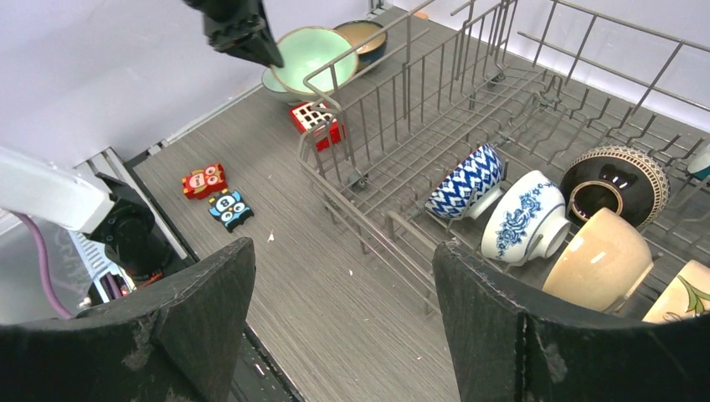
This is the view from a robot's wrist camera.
- What is the distance between the camera and the blue patterned bowl near column 465, row 182? I need it in cm. Round it.
- 42 centimeters
- Now find how far the blue patterned bowl near column 465, row 182 is from the dish rack near column 469, row 108. I need it in cm. Round it.
- 29 centimeters
- What depth does the camera see the dish rack near column 469, row 108 at? I need it in cm. Round it.
- 65 centimeters
- Compute the norm of the vector from the surface at column 393, row 40 to the surface at column 599, row 133. I need it in cm. Round it.
- 46 centimeters
- Is the surface at column 393, row 40 nearer the camera than the surface at column 451, row 91 is? (yes/no)
- no
- is the surface at column 533, row 120 closer than 30 centimeters to the camera
(yes/no)
- no
- Quick one: the surface at column 634, row 306 nearer the lens than the surface at column 267, row 159? (yes/no)
- yes
- How far back from the lens is the surface at column 599, row 133? I need it in cm. Round it.
- 58 centimeters
